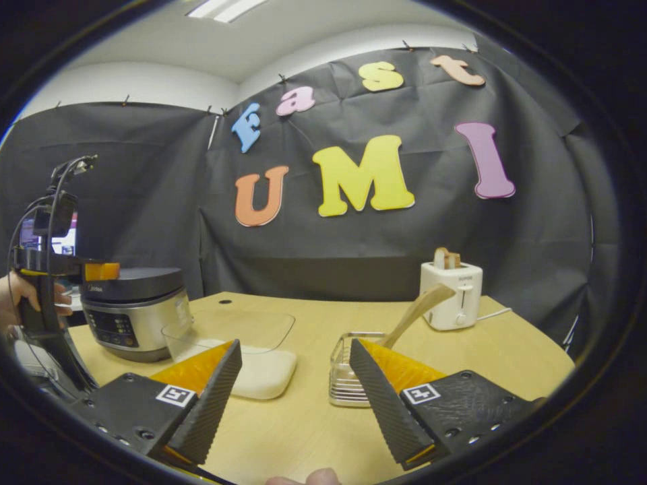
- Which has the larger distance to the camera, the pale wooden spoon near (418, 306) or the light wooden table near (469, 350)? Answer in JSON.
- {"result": "light wooden table"}
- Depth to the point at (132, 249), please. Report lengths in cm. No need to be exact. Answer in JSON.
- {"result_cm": 83}
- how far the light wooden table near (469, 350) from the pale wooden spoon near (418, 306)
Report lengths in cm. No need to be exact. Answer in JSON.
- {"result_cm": 27}
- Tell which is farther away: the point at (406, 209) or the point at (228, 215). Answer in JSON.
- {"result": "point at (228, 215)"}
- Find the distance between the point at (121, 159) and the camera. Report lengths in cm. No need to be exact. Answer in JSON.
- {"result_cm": 73}
